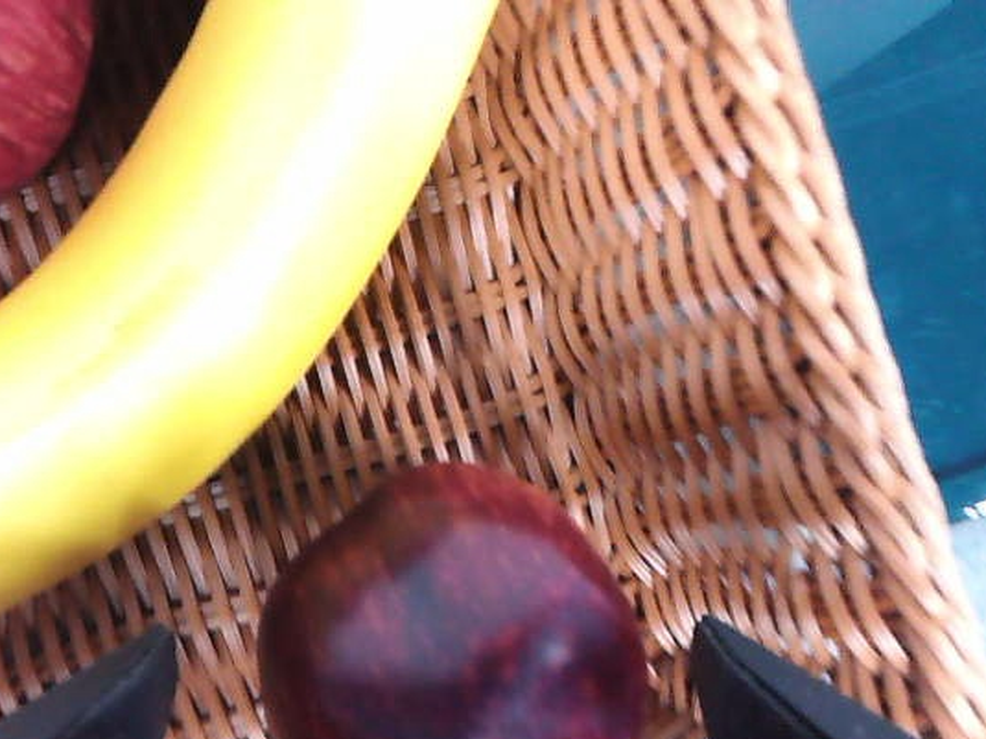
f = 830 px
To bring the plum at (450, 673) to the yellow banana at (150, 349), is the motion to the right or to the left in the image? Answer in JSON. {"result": "left"}
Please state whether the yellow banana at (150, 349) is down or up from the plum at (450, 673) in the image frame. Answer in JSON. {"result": "up"}
